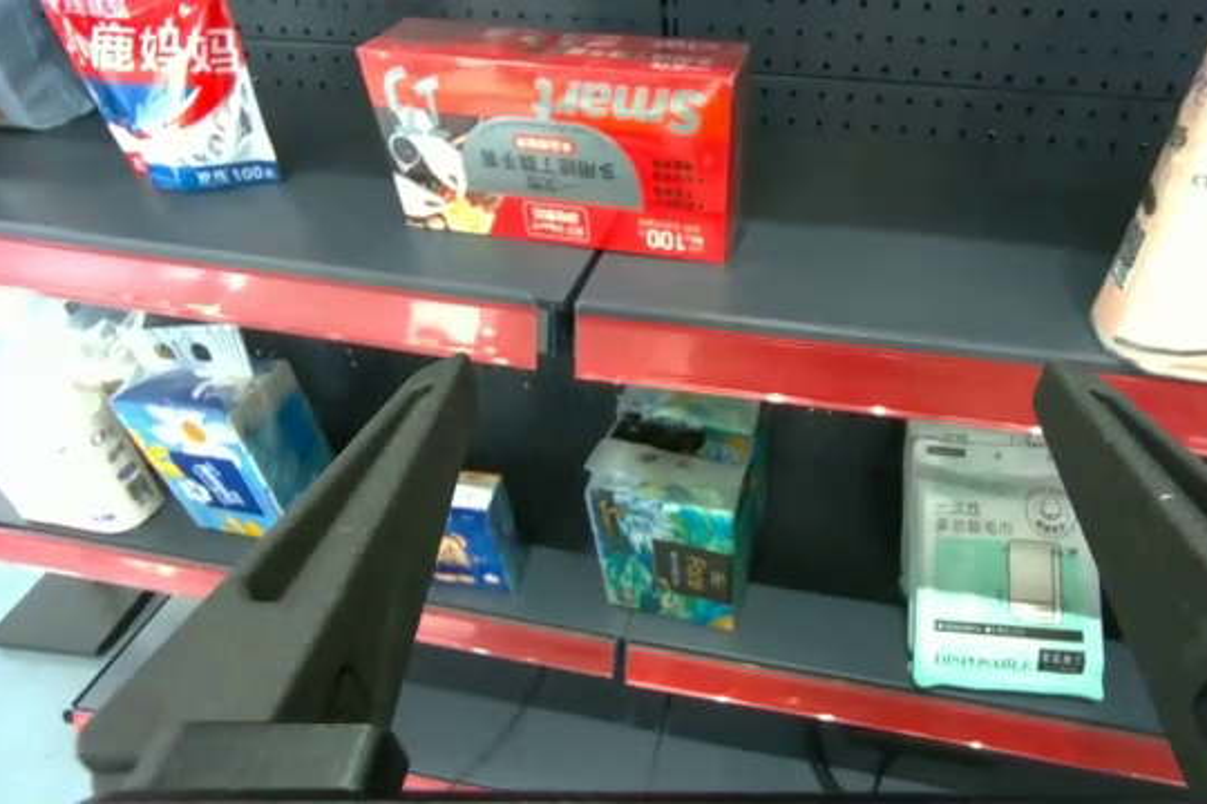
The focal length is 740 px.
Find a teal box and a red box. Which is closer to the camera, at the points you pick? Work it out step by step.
Teal box: pixel (226, 434), depth ≈ 65.9 cm
Red box: pixel (564, 132), depth ≈ 44.8 cm
Comparison: 44.8 < 65.9
Answer: red box
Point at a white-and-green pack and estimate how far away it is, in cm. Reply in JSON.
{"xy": [1002, 572], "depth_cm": 68.7}
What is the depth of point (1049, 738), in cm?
67.4
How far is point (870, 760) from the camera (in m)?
0.91
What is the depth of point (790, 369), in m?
0.44
